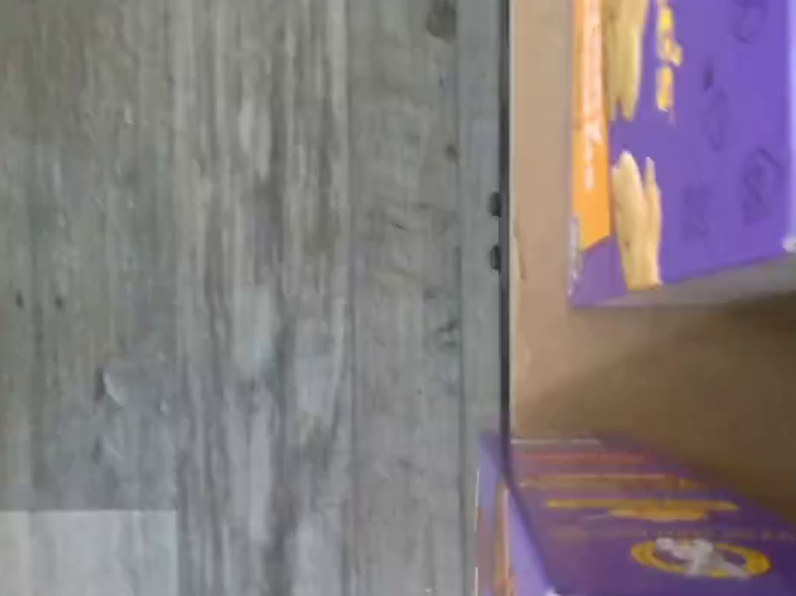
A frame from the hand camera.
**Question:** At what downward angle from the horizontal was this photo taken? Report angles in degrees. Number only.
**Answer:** 87

